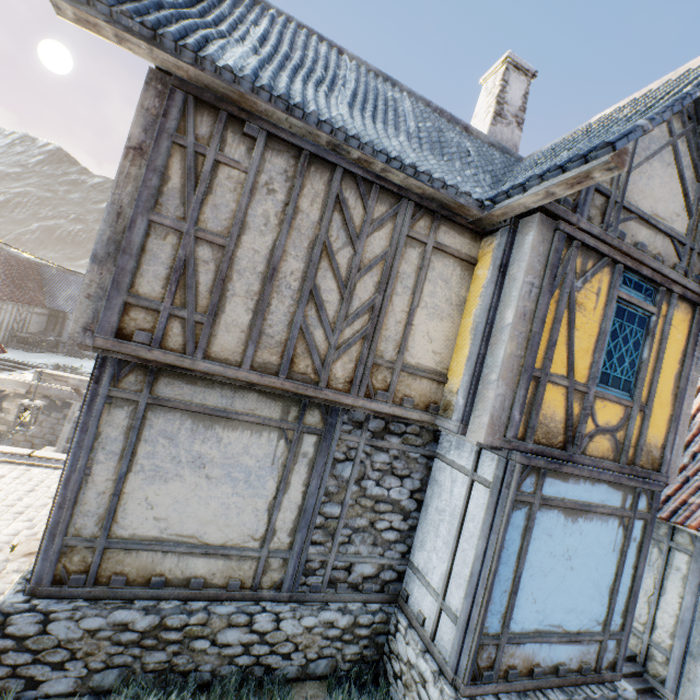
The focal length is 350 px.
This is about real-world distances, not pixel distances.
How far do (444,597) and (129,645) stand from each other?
4.01 meters

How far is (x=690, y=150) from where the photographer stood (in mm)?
5301

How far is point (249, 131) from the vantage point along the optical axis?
157 inches

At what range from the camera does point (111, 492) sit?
425 centimetres

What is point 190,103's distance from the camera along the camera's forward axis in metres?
3.79

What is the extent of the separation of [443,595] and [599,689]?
104 inches

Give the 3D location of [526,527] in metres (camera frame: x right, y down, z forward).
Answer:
(2.27, 2.28, 4.49)

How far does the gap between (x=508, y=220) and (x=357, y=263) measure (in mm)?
2147

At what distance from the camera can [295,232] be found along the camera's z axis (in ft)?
14.0

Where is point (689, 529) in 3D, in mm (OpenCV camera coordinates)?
(5867, 3108, 6047)

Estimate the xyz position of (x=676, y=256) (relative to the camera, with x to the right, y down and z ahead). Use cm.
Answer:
(499, -143, 535)

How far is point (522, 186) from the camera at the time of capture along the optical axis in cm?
411

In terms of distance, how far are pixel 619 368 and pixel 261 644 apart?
6.34 meters

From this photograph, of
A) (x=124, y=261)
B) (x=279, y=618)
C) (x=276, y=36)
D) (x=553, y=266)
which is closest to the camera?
(x=124, y=261)

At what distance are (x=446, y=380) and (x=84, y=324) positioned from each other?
445cm

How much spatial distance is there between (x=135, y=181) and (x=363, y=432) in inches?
167

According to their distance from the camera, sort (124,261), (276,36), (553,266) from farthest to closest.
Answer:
(276,36)
(553,266)
(124,261)

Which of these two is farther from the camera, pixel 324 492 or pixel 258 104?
pixel 324 492

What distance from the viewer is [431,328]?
5.00 meters

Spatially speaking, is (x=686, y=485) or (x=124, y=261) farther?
(x=686, y=485)

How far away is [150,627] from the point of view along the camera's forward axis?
427 cm

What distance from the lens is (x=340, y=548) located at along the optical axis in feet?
17.4
